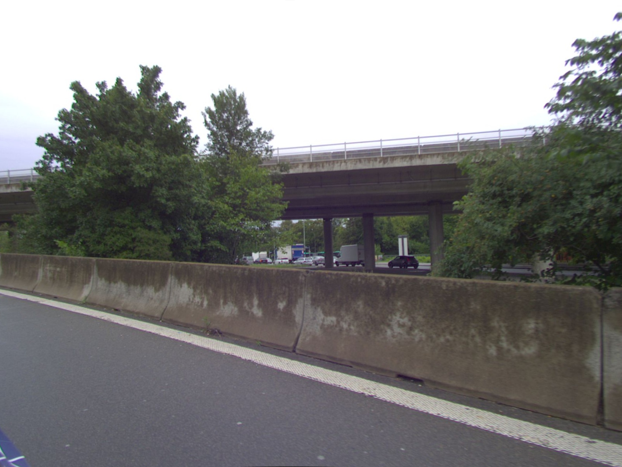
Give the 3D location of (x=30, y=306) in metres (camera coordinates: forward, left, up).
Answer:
(8.62, 6.44, -1.62)

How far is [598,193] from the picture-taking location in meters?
5.22

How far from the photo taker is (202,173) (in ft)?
42.1

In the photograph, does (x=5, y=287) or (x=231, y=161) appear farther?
(x=231, y=161)

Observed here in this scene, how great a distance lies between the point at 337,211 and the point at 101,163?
34046 mm

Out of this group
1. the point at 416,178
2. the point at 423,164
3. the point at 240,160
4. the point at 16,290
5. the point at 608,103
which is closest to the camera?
the point at 608,103

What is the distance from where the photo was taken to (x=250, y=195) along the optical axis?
17.0 metres

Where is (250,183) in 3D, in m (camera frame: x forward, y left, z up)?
(16.36, 2.55, 2.08)

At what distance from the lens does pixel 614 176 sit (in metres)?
5.08

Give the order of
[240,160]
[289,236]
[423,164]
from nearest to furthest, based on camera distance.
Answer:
1. [240,160]
2. [289,236]
3. [423,164]

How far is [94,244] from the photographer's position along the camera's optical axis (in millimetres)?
11663

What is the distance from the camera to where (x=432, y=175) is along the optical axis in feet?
88.1

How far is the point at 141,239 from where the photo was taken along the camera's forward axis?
11.0m

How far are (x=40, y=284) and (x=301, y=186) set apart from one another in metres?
20.9

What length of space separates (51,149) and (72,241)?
11.5 ft

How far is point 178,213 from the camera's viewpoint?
1283 cm

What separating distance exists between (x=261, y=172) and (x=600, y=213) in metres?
12.7

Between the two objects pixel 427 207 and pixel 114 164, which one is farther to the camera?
pixel 427 207

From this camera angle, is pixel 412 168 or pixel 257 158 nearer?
pixel 257 158

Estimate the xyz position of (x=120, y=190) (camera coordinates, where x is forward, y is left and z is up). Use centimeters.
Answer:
(1143, 574, 127)

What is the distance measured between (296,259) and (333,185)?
45440mm

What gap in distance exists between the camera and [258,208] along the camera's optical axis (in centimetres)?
1597

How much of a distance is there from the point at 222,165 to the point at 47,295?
31.5 feet
